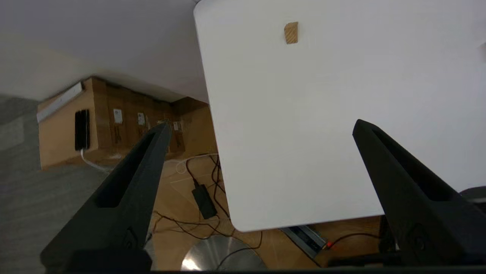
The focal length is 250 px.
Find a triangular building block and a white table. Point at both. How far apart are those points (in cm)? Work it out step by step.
Triangular building block: at (291, 32), depth: about 52.4 cm
White table: at (303, 152), depth: about 50.9 cm
Offset across the image: about 25.5 cm
Depth offset = 52.4 - 50.9 = 1.5 cm
Straight-line distance = sqrt(offset across the image^2 + depth offset^2) = sqrt(25.5^2 + 1.5^2) = 25.5 cm
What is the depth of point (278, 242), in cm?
127.0
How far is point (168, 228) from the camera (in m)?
1.559
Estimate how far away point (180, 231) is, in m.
1.522
